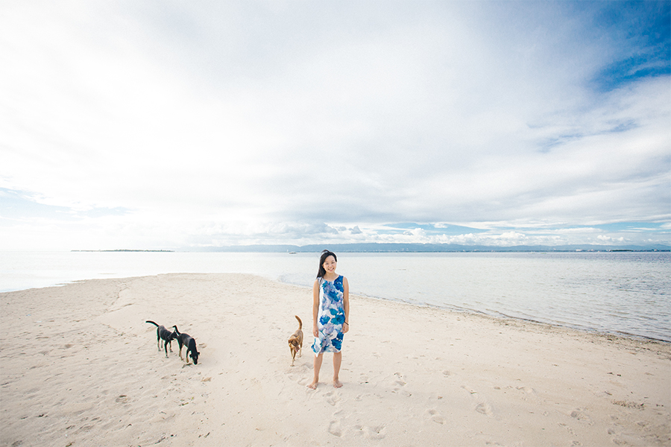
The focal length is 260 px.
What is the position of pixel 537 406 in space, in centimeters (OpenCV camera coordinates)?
(386, 349, 504)

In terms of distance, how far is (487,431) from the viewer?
4.25m

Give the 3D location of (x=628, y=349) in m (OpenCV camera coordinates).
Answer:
(10.17, 4.39, 9.19)

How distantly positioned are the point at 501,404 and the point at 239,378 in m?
5.43

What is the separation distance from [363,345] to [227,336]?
4600 millimetres

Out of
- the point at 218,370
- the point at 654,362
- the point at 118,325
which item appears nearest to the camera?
the point at 218,370

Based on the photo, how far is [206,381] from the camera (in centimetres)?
586

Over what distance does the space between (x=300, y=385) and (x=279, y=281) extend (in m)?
25.5

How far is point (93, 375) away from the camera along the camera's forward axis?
19.7 feet

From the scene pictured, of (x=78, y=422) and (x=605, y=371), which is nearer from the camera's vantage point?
(x=78, y=422)

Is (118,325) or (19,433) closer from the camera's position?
(19,433)

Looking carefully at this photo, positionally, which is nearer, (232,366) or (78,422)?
(78,422)

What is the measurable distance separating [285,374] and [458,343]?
6.14 meters

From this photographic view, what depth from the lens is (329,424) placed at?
443 centimetres

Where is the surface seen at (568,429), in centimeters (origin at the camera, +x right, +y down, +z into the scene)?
(386, 341, 438)

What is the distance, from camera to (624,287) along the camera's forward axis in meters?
26.0

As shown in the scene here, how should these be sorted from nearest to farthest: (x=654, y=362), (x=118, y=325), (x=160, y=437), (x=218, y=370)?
(x=160, y=437) < (x=218, y=370) < (x=654, y=362) < (x=118, y=325)

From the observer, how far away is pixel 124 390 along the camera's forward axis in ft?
17.7

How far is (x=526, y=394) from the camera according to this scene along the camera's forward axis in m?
5.48

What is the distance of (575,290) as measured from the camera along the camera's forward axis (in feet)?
81.4

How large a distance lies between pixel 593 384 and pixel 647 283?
36284mm

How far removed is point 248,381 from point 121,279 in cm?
2877

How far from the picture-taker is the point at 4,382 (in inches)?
221
